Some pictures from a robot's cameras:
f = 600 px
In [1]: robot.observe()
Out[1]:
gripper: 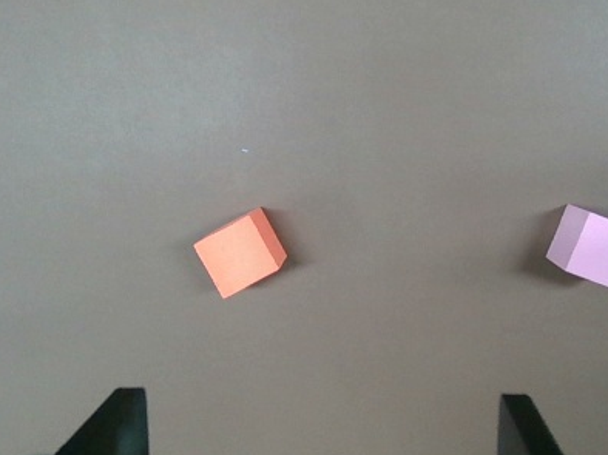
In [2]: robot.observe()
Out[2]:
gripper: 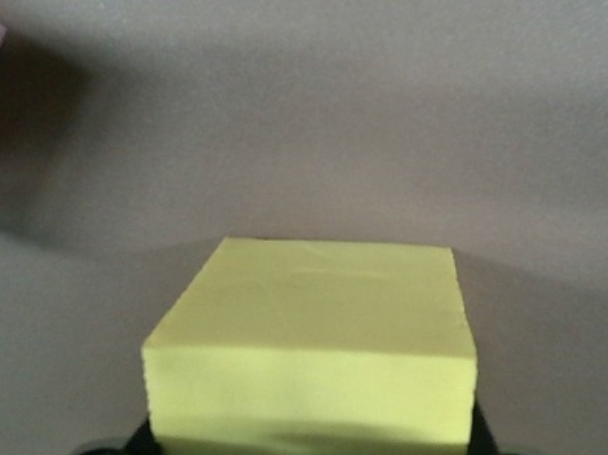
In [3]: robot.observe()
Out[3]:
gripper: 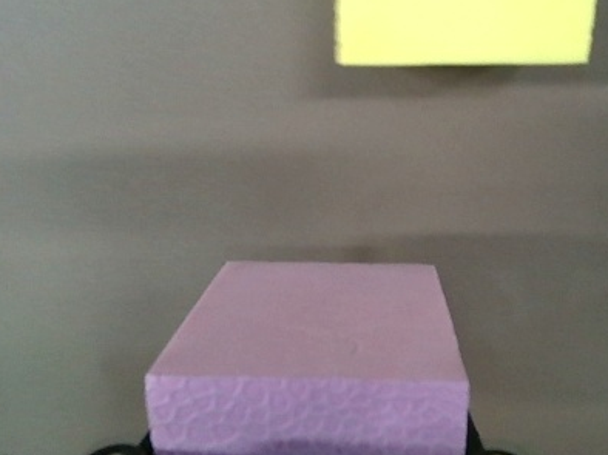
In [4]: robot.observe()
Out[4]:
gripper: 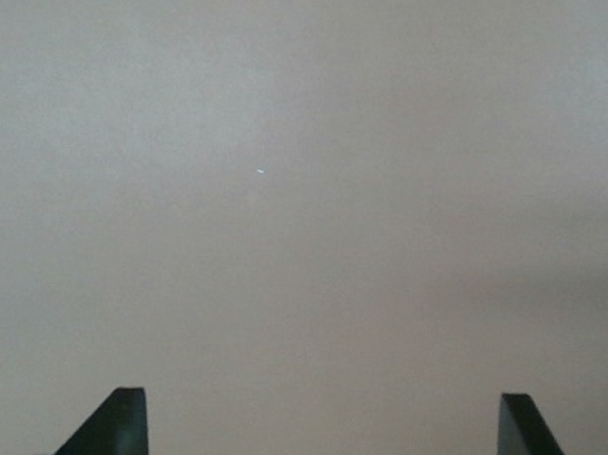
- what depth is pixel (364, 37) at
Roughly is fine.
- 61 cm
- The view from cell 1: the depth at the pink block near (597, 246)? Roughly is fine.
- 54 cm
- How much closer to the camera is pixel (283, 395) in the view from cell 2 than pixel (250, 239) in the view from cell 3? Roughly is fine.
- 12 cm
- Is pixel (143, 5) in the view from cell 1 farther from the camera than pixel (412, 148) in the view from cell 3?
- Yes
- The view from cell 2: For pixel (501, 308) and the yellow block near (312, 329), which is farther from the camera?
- Pixel (501, 308)
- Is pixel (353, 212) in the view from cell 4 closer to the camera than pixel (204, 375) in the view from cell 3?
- No
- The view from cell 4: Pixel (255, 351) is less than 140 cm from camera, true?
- Yes
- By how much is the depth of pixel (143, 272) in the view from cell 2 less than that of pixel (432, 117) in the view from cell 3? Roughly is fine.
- 3 cm
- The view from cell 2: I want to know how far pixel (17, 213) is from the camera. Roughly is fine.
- 18 cm
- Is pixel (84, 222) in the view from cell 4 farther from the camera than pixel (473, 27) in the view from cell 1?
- Yes
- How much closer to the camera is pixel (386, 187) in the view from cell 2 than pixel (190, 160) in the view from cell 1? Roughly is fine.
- 47 cm
